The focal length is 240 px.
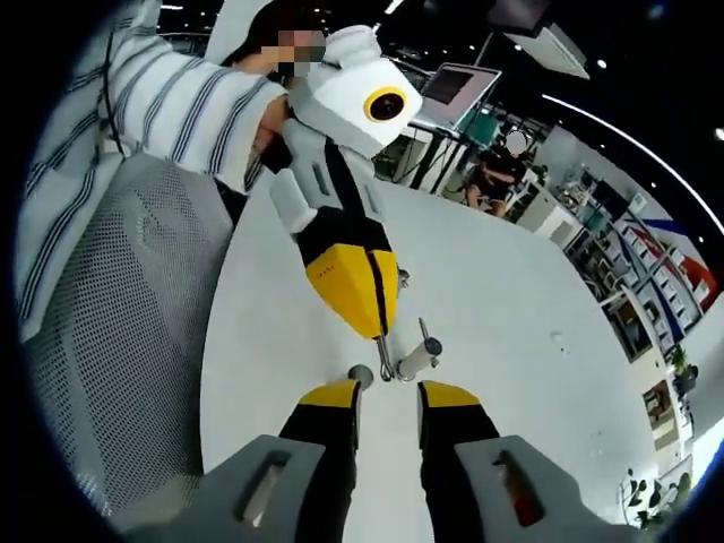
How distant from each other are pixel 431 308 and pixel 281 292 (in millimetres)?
199

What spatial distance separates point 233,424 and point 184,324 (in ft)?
0.405

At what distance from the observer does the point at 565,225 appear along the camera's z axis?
2.895 m

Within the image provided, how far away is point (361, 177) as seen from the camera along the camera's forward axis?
0.157 meters

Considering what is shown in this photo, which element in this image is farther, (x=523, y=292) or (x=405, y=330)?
(x=523, y=292)

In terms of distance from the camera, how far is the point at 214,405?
152 millimetres

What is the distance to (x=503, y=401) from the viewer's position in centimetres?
25.4

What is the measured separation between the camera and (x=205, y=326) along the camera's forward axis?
224mm

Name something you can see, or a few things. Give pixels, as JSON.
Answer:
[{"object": "cotter pin", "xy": [385, 356]}]

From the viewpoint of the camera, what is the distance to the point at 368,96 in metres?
0.111

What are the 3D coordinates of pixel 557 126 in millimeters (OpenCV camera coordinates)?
(4262, -3589, 3625)

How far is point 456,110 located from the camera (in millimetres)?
521

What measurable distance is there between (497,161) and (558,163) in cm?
389.0

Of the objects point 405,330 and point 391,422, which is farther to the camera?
point 405,330

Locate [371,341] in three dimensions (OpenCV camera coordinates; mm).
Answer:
(-7, 71, 260)

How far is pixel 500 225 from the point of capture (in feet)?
2.241

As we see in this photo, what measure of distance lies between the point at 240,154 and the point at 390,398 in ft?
0.844

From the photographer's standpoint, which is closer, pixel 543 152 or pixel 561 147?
pixel 561 147
